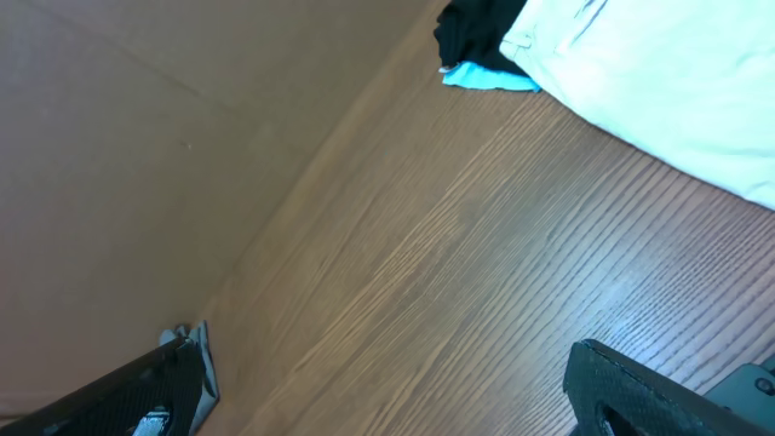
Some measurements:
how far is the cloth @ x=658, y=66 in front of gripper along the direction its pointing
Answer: 35.3 centimeters.
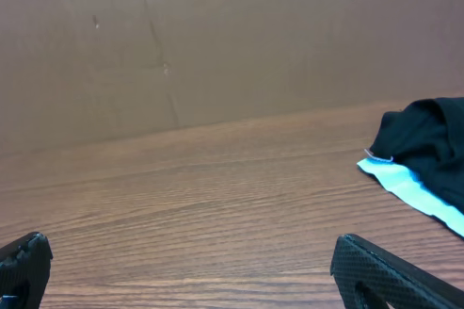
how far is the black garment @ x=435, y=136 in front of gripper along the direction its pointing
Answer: 25.4 centimeters.
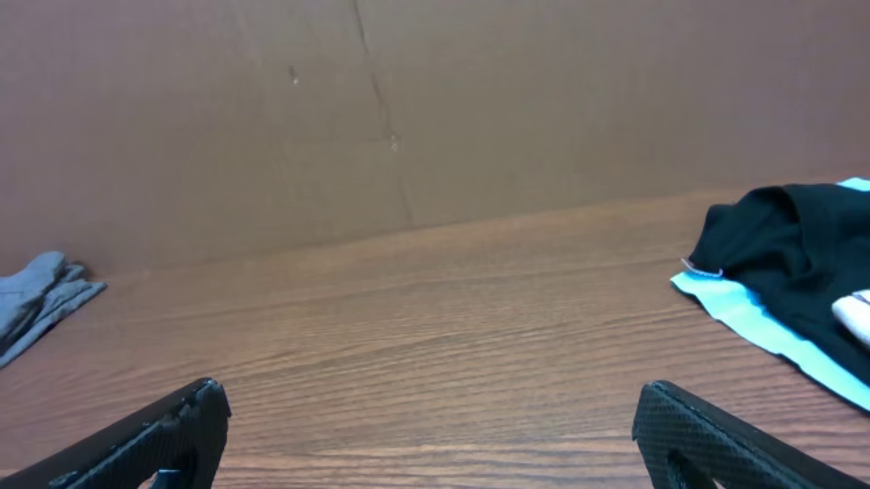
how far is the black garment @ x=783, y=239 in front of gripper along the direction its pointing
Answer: 25.4 centimeters.
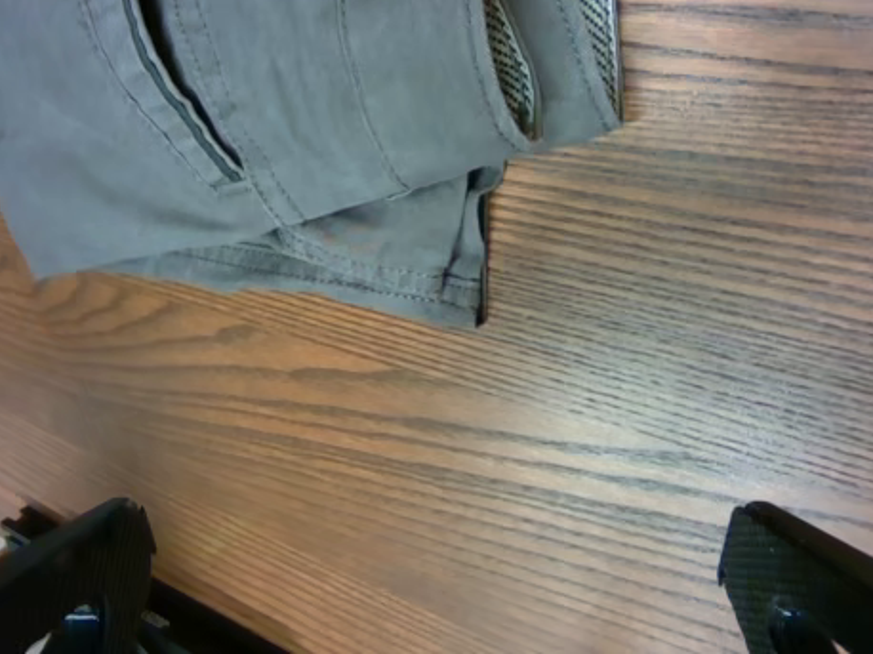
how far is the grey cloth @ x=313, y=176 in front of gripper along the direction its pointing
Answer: 12.5 centimeters.
